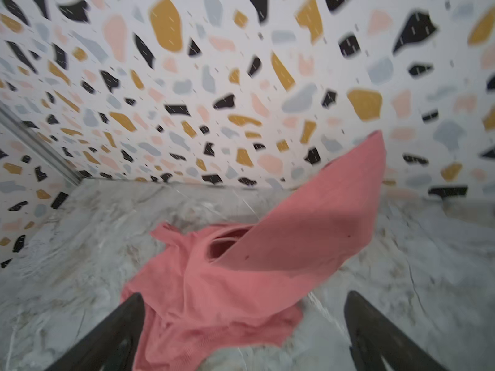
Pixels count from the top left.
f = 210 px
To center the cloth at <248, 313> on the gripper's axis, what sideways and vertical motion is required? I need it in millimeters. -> Right: 7 millimeters, then down: 195 millimeters.
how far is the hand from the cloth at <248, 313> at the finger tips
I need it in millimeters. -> 230 millimeters.
